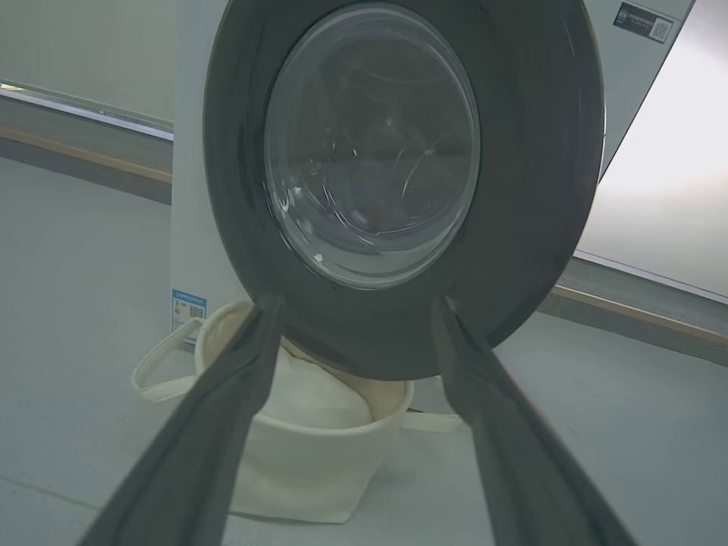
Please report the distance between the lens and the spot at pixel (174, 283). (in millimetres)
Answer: 670 mm
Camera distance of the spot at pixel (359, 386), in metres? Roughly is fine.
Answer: 0.65 m
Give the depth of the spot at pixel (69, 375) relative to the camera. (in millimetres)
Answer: 647 mm
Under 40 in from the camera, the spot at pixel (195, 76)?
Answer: yes
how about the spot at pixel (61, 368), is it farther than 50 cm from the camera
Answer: yes
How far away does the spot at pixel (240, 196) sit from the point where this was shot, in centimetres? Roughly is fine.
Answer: 53 cm
